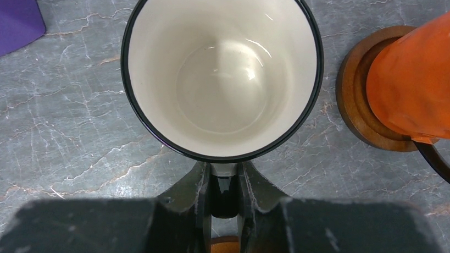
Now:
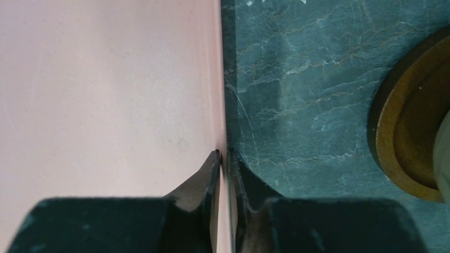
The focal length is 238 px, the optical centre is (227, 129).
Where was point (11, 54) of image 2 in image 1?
out of view
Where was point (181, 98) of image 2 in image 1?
out of view
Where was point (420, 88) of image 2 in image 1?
out of view
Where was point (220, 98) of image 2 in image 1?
out of view
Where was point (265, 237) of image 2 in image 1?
on the gripper
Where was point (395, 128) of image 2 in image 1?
out of view
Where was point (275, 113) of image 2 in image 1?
out of view
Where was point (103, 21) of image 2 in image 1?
out of view
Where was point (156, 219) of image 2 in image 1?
on the gripper
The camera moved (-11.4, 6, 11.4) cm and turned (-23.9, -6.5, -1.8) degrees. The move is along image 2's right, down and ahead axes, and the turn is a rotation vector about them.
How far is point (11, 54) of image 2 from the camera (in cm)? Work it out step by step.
In image 1: out of view, so can't triangulate
Depth ≈ 14.1 cm
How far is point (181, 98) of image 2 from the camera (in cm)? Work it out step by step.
In image 1: out of view, so can't triangulate
Depth ≈ 14.4 cm
